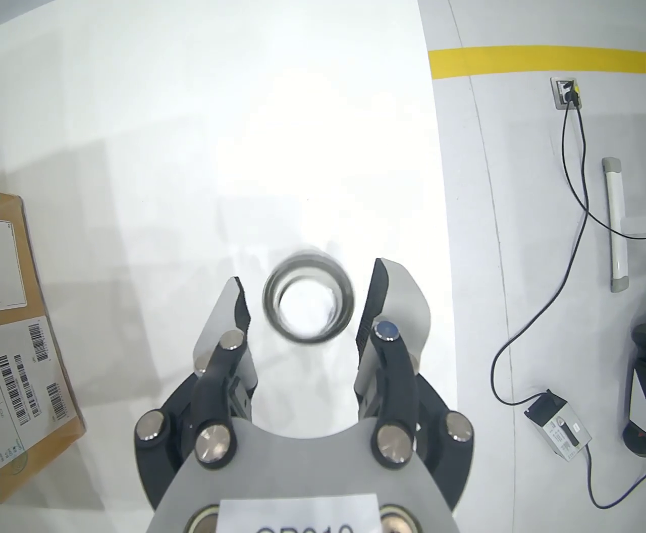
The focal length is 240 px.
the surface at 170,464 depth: 6.2 centimetres
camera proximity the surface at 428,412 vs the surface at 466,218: the surface at 428,412
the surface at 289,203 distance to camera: 20.6 centimetres
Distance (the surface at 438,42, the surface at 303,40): 92.2 centimetres
